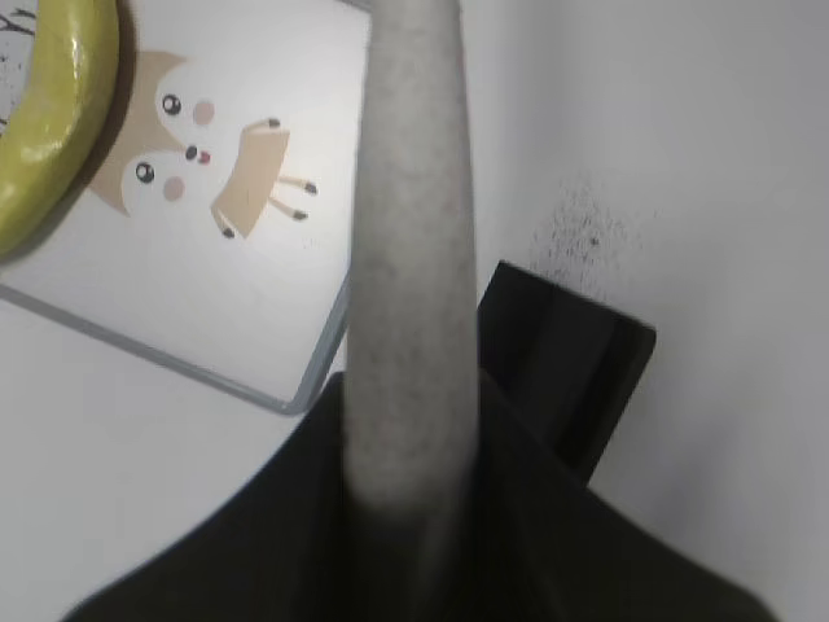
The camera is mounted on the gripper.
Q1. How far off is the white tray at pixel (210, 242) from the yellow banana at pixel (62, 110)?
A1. 9.1 cm

